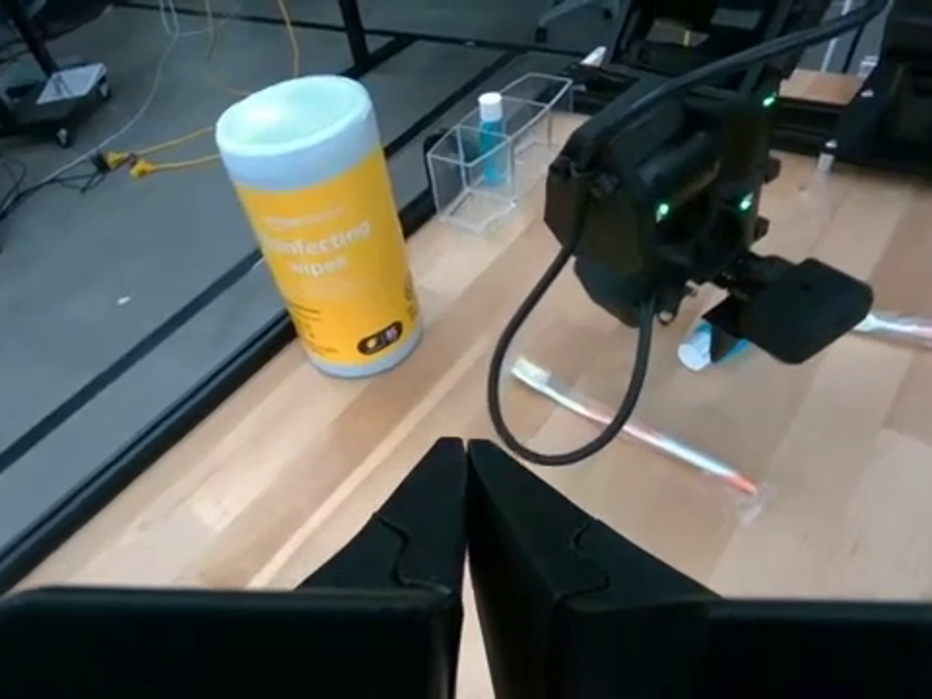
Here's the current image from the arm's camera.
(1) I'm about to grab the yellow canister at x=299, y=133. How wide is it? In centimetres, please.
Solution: Approx. 10.0 cm
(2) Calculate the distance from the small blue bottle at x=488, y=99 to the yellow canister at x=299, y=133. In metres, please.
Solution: Approx. 0.299 m
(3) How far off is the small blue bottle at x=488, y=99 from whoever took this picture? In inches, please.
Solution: Approx. 24.7 in
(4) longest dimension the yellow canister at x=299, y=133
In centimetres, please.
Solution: Approx. 22.7 cm
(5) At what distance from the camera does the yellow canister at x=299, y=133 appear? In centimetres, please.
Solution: Approx. 39.5 cm
